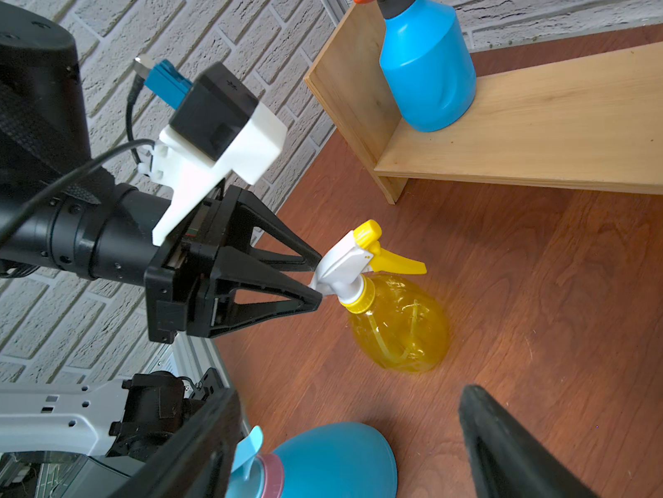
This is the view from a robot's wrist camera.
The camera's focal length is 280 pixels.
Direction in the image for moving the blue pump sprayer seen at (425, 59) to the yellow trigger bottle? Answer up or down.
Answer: down
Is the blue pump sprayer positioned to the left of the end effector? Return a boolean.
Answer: false
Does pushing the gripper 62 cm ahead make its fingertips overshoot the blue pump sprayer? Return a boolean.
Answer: true
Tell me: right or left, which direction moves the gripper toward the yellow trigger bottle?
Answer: right
